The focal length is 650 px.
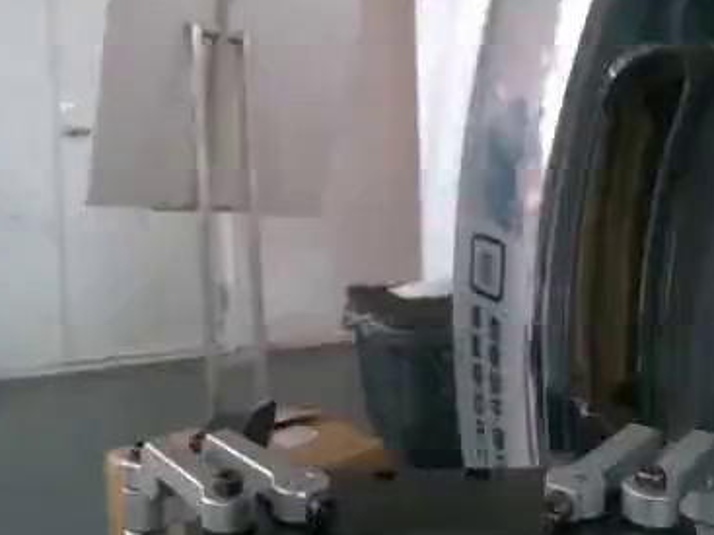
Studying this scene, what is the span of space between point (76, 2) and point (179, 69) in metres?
1.605

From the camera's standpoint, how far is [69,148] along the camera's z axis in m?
2.542

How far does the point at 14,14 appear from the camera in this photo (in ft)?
7.934

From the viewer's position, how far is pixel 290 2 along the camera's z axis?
4.257 feet

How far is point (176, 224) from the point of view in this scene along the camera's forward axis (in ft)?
9.001

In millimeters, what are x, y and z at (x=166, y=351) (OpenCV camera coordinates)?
(-793, 349, 2742)

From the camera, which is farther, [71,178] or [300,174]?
[71,178]

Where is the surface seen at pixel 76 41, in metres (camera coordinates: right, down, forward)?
(-1.076, -0.869, 2.518)

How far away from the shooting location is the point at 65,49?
2.503 metres

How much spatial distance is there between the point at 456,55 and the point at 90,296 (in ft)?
5.720

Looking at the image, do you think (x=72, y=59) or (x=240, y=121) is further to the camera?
(x=72, y=59)

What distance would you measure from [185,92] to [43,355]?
1716mm

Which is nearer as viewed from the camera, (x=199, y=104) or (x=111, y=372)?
(x=199, y=104)

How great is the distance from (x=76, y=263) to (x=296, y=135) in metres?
1.569

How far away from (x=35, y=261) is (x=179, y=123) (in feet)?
5.133

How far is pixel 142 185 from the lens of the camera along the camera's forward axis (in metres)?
1.262

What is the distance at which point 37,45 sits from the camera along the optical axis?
8.069 feet

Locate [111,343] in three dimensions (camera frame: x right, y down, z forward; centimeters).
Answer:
(-99.0, 30.6, 266.6)

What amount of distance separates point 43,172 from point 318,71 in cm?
159.5

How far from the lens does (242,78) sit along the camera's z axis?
1294 millimetres

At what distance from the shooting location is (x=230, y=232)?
279.1cm
